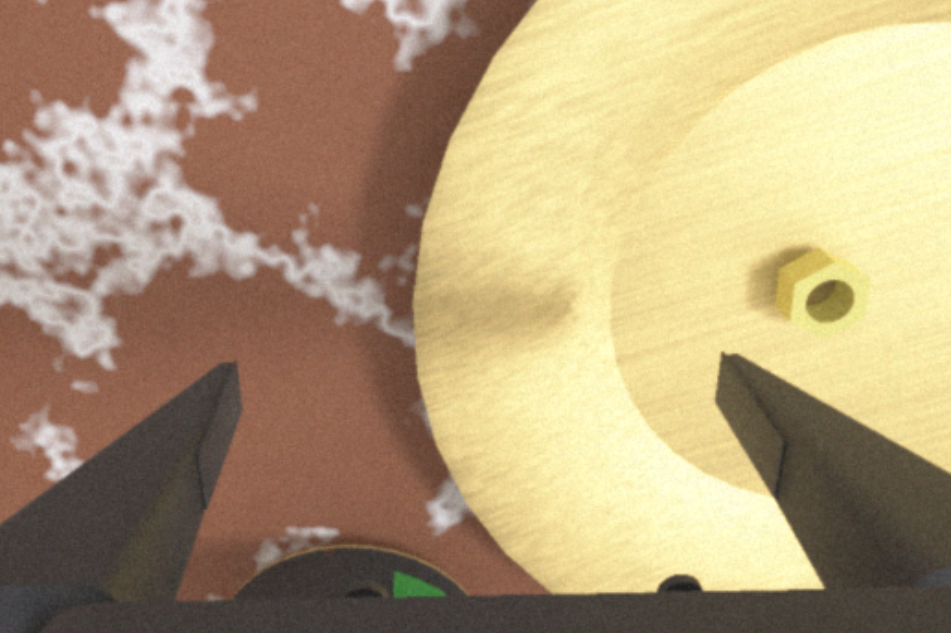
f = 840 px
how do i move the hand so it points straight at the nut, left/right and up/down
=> 8.0 centimeters right, 0.1 centimeters up
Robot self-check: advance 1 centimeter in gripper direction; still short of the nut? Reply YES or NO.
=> YES
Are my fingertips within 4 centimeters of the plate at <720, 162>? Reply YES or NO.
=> NO
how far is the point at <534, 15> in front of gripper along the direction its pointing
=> 1.9 centimeters
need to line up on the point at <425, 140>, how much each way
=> 1.0 centimeters left, 3.7 centimeters up
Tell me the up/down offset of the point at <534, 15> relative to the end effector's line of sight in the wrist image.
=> 6.5 centimeters up
